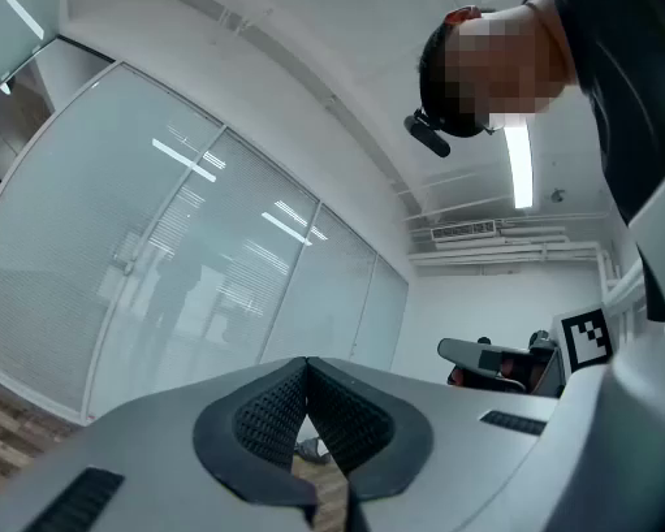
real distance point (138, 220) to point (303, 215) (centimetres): 127.5
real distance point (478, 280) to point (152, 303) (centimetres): 383.8
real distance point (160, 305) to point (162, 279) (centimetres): 15.9
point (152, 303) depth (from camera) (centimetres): 86.5
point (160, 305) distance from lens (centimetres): 89.8
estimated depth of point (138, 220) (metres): 0.804
